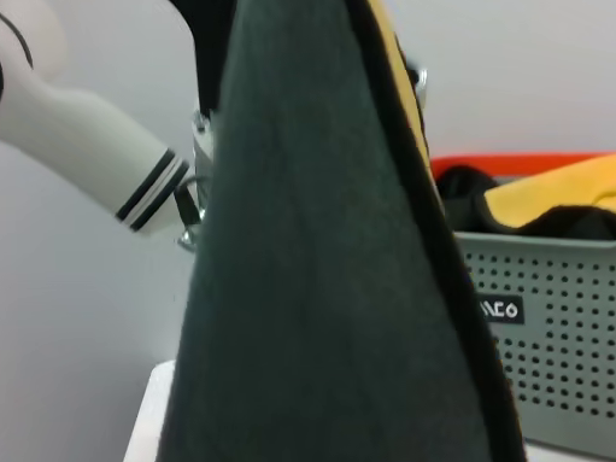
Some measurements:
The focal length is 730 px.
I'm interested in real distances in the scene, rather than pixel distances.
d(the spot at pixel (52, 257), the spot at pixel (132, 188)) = 11.8 inches
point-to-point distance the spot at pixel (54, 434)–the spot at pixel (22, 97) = 17.6 inches
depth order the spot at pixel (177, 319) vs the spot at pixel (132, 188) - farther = the spot at pixel (177, 319)
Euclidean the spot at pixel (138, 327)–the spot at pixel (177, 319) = 1.6 inches
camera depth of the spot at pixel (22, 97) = 18.3 inches
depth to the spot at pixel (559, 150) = 31.4 inches
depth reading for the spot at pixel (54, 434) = 31.0 inches
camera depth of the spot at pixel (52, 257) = 29.7 inches
